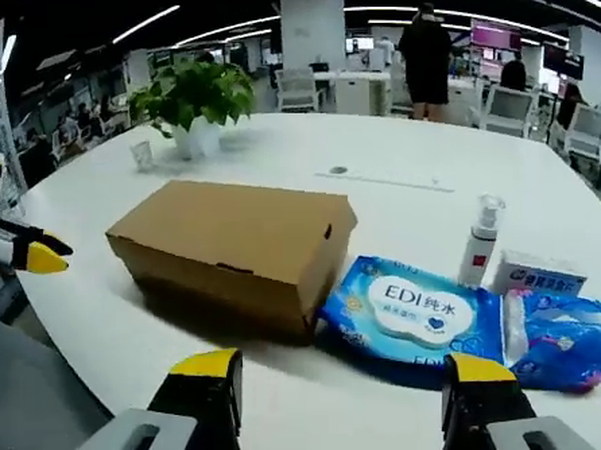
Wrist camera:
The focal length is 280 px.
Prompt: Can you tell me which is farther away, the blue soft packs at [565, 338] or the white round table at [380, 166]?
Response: the white round table

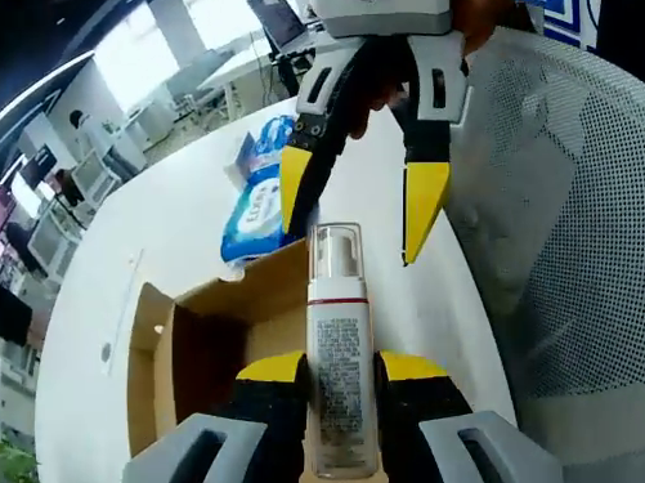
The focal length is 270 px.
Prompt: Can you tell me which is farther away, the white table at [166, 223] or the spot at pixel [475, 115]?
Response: the white table at [166, 223]

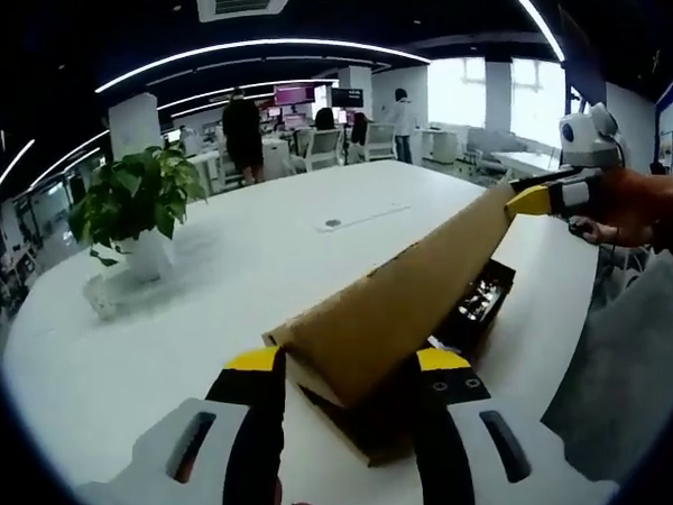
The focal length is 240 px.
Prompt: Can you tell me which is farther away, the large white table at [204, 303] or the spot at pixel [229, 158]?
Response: the spot at pixel [229, 158]

